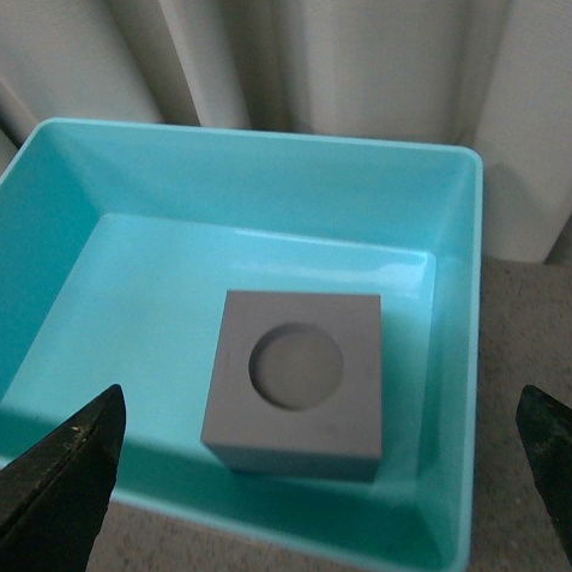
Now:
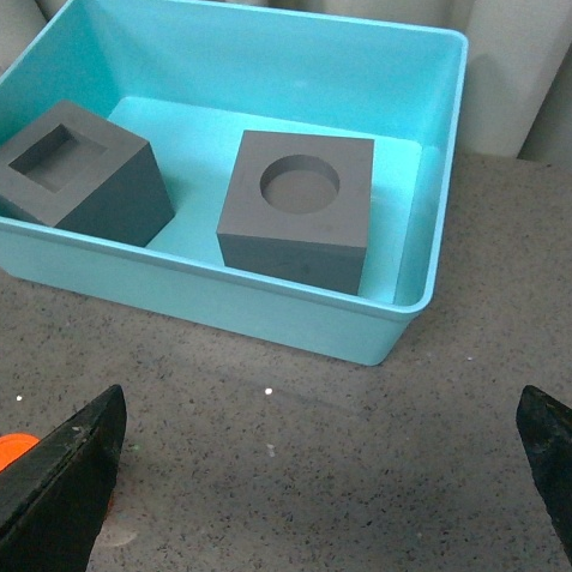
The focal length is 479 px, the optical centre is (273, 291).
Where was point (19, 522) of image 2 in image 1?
on the gripper
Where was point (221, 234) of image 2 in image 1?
[207, 442]
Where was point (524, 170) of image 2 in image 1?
[557, 280]
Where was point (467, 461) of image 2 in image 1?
out of view
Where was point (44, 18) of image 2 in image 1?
[9, 140]
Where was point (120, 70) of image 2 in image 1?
[95, 190]
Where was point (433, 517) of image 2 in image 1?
out of view
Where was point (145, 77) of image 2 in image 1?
[123, 195]
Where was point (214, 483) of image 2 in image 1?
out of view
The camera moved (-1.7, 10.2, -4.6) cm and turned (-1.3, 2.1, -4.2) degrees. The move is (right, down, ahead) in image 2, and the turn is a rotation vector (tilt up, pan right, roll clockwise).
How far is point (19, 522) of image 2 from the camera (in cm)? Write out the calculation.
In image 1: it moves with the camera, so can't triangulate
Depth by eye ≈ 6.4 cm
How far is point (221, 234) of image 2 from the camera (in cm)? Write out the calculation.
In image 1: (207, 442)
Lens distortion: small
Corrected for the turn = (207, 442) rotated by (1.3, -2.1, 4.2) degrees = (179, 425)
Disparity in y = 425 - 234 = 191 px
Pixels from centre = 425 - 291 = 134 px
Depth = (focal length · move down - pixels from centre · move ahead) / disparity = (479 · 10.2 - 134 · (-4.6)) / 191 = (4885.8 - (-616.4)) / 191 = 5502.2 / 191 = 28.8 cm
